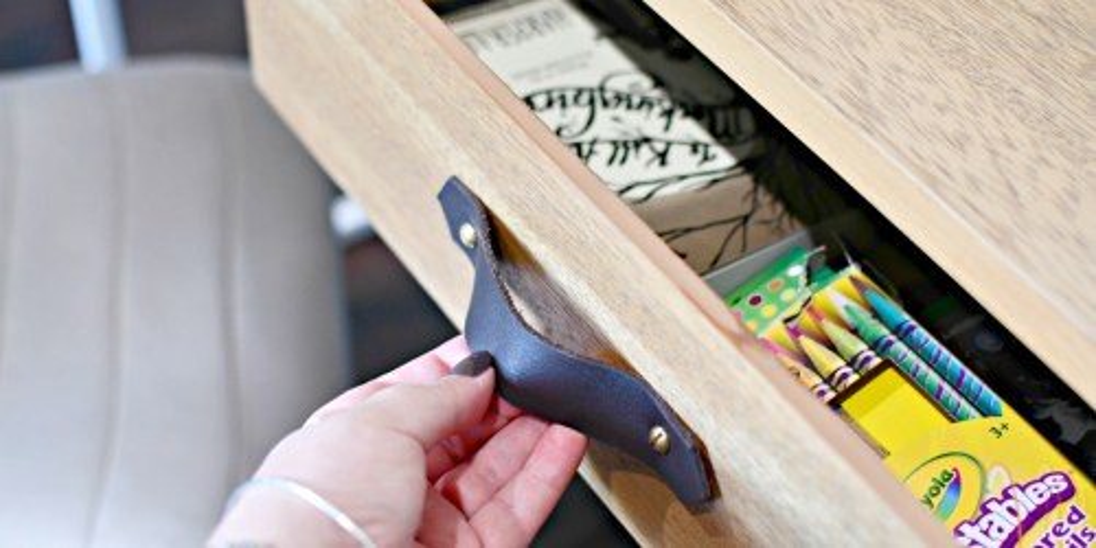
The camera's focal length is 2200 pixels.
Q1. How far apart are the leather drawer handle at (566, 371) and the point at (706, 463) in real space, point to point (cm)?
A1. 6.7

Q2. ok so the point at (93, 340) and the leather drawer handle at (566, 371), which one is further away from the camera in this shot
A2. point at (93, 340)

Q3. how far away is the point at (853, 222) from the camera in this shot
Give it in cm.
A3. 99.3

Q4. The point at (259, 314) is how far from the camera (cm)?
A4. 109.8

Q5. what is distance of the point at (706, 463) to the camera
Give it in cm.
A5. 80.9

